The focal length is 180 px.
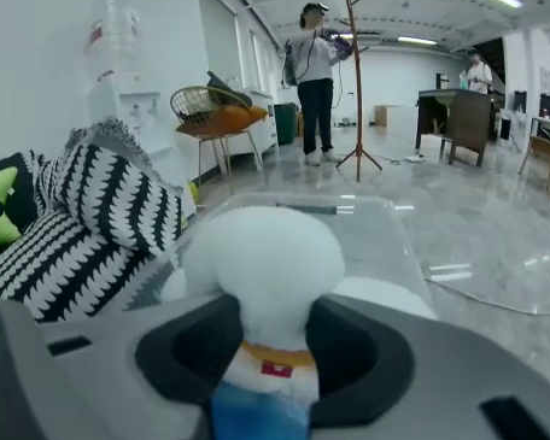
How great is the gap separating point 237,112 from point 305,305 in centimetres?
105.7

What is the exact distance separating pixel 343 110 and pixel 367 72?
4.574 ft

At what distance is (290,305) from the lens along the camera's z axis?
3.50 inches

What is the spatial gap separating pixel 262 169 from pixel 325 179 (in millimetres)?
690

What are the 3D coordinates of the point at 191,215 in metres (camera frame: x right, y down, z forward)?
(-0.521, -0.025, 1.086)

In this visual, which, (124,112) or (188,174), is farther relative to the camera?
(188,174)

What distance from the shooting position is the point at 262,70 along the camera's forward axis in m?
3.337

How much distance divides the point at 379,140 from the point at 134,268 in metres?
3.413

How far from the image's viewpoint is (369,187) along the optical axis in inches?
45.70

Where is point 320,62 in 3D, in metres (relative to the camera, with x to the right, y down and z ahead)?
(0.391, -1.346, 1.223)

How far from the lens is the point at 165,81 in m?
1.027

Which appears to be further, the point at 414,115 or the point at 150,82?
the point at 414,115

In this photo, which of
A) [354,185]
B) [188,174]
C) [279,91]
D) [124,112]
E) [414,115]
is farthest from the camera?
[279,91]

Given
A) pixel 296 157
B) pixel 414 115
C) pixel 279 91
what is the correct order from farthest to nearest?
1. pixel 279 91
2. pixel 414 115
3. pixel 296 157

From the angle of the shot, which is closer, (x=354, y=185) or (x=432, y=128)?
(x=354, y=185)

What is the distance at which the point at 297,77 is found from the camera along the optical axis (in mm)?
1364

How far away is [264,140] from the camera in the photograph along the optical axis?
76.12 inches

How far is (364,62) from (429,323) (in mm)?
6676

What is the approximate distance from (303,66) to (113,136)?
1.647 metres

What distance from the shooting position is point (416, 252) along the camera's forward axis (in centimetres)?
62.1

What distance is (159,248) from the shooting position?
349 mm

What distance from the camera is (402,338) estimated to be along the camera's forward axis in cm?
5.4

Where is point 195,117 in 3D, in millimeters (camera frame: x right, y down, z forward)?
(-472, -602, 942)
